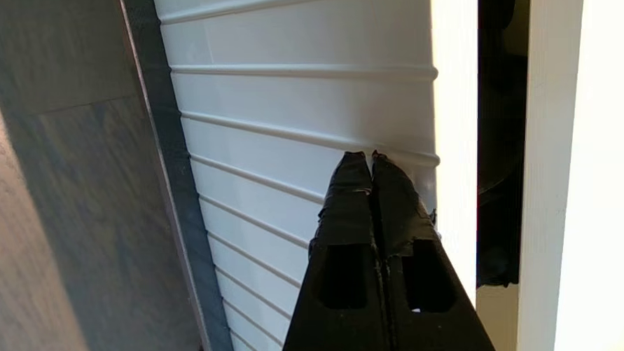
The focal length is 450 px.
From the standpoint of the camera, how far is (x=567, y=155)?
0.16 metres

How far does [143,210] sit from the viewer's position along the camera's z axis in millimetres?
494

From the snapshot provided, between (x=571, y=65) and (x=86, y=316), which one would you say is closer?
(x=571, y=65)

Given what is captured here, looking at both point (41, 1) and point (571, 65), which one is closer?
point (571, 65)

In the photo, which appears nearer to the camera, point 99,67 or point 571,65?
point 571,65

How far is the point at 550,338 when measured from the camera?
189 millimetres

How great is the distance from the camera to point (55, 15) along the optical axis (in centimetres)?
41.1

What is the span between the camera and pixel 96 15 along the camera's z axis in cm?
43.2

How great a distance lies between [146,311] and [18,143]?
0.22m

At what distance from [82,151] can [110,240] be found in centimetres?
9.8

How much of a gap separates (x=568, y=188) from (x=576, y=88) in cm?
3.6

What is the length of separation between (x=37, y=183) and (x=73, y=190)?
3.2 centimetres

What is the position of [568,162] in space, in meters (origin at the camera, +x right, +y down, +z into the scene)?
(0.093, -0.005, 0.160)

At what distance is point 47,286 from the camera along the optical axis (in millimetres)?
445

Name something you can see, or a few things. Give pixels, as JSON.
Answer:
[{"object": "umbrella", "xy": [496, 150]}]

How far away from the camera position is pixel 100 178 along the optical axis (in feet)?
1.51

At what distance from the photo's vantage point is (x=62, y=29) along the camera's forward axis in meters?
0.42

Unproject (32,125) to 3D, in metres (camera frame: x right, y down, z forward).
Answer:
(-0.253, -0.045, 0.414)
